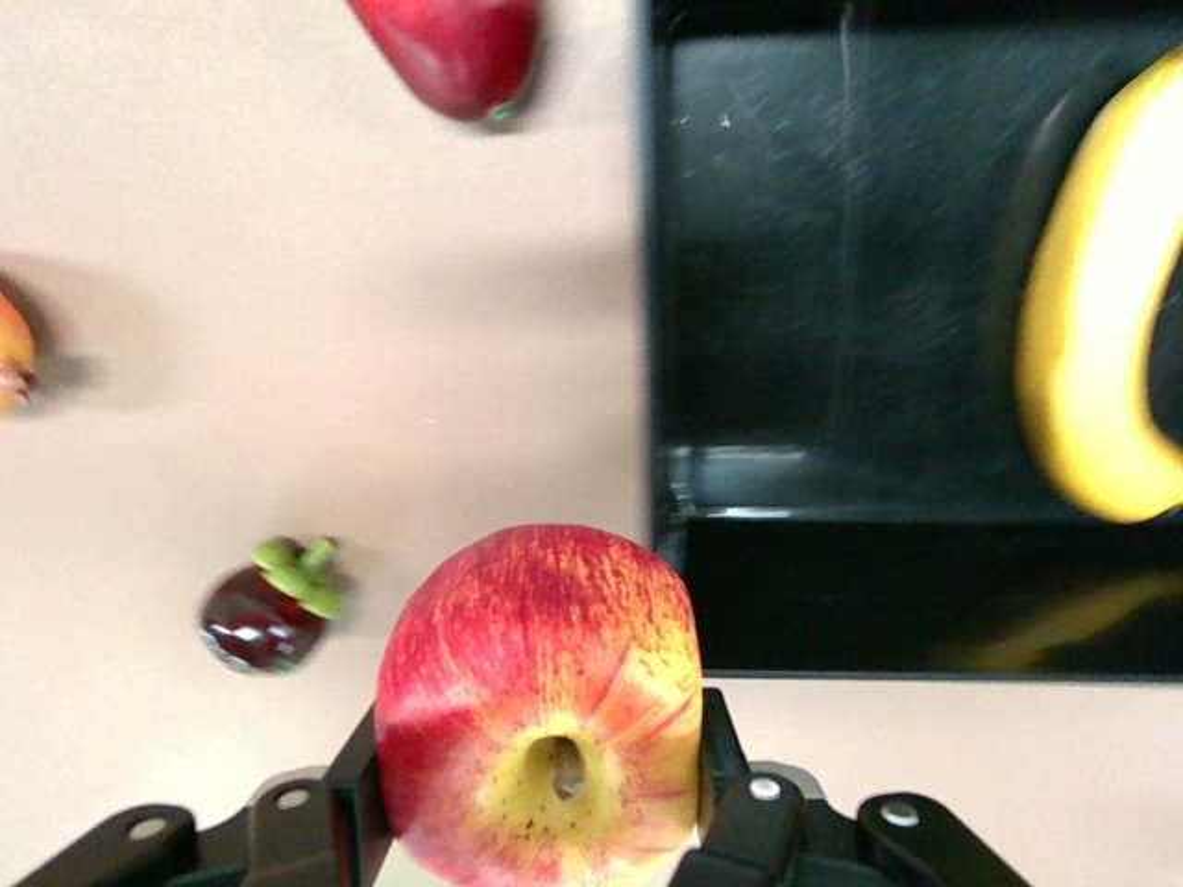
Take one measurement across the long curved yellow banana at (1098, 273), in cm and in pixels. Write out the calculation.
True size ≈ 16.4 cm
Edges: (1098, 115), (1098, 514)
Size in the image = 514 − 115 = 399 px
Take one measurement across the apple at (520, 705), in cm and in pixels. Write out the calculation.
True size ≈ 5.9 cm
Edges: (376, 705), (701, 705)
Size in the image = 701 − 376 = 325 px
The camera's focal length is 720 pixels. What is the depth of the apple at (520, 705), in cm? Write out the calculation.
Depth = focal length × true size ÷ size in the image = 720 × 5.9 ÷ 325 = 13.1 cm
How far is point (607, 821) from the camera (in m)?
0.13
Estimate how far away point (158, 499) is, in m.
0.37
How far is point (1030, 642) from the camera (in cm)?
26.3
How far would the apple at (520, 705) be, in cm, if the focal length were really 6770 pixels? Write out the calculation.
Depth = focal length × true size ÷ size in the image = 6770 × 5.9 ÷ 325 = 122.9 cm
